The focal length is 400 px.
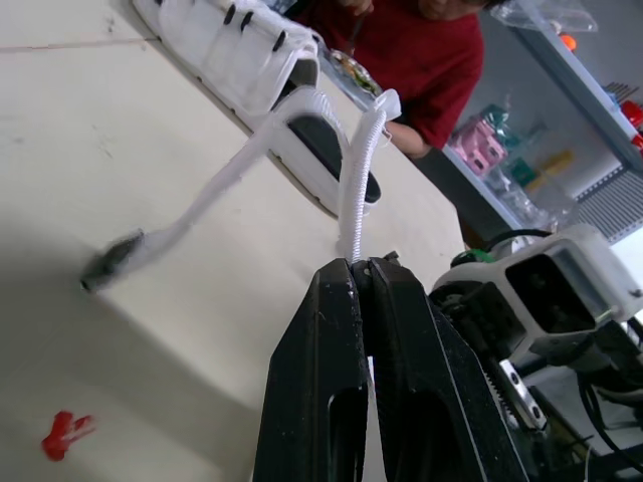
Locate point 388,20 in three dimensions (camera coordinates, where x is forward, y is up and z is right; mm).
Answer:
(909, 512, 151)

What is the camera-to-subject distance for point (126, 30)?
0.852 feet

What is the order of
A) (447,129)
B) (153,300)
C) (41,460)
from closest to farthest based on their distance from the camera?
(41,460)
(153,300)
(447,129)

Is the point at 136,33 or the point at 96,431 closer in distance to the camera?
the point at 96,431

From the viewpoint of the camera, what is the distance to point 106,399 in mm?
117

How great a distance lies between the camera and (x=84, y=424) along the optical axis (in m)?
0.109

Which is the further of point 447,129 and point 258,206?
point 447,129

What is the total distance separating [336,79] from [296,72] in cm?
42.6

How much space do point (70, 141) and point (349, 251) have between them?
14.3cm

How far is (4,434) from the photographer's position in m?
0.096

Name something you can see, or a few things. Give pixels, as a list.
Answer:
- strap (360, 171)

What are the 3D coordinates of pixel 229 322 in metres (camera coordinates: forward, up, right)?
(0.169, -0.035, -0.040)

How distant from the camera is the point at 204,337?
155 mm

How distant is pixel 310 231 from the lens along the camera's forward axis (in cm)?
27.3

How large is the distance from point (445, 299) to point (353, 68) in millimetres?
682

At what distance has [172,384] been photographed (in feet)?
0.442

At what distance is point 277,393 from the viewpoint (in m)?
0.060

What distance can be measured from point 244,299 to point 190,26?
207 millimetres
